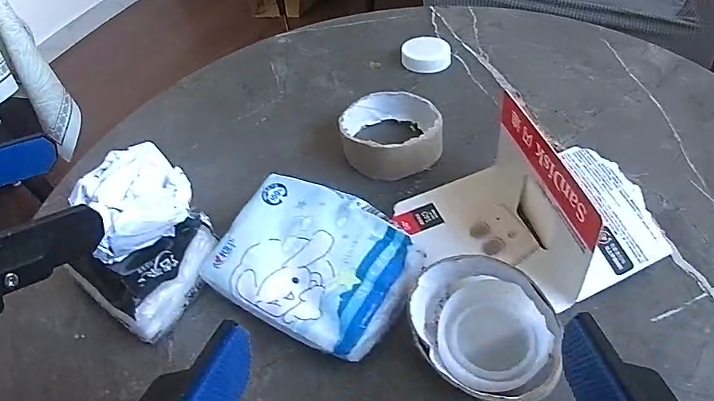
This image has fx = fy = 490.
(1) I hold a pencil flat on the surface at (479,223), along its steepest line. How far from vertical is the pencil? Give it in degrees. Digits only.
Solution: 86
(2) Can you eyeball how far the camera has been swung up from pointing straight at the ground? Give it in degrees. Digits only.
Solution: 44
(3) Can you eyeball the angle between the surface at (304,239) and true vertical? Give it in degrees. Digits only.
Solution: 79
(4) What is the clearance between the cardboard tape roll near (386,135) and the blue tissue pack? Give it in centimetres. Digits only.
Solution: 3.2
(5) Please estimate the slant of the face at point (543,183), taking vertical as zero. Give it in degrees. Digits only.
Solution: 4
